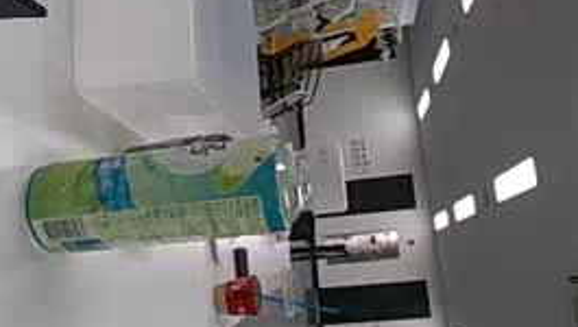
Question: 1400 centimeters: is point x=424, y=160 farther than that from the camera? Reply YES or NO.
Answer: NO

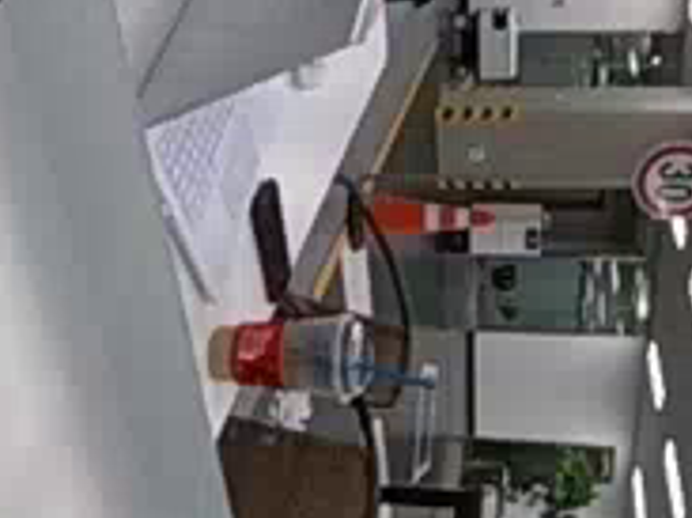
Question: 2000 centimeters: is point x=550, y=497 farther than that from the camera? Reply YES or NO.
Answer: NO

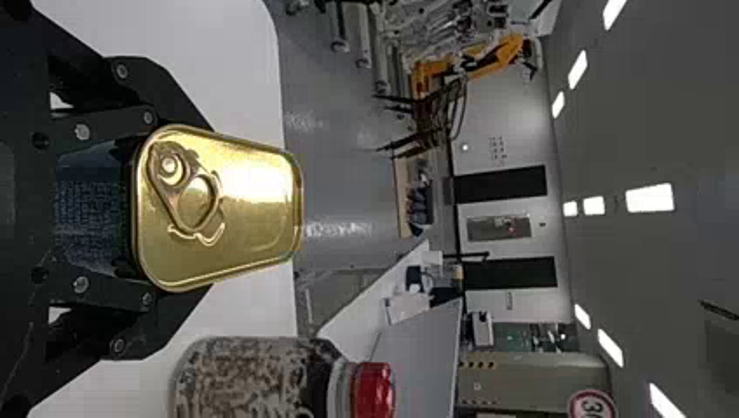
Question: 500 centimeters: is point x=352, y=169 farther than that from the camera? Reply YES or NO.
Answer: NO

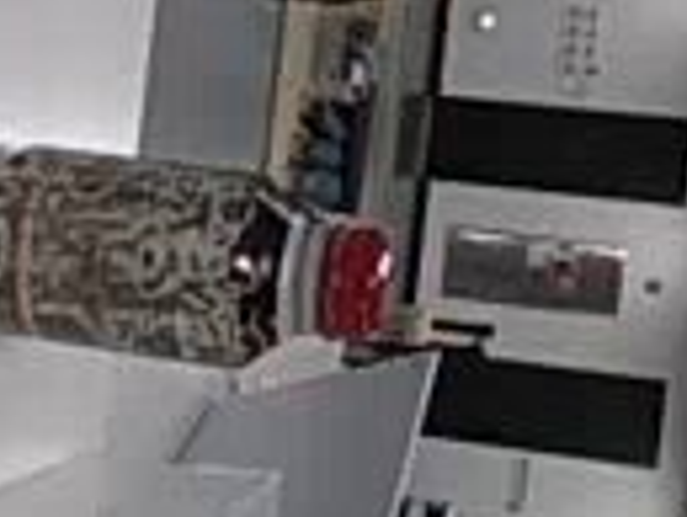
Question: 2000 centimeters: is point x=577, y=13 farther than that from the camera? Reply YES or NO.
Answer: NO

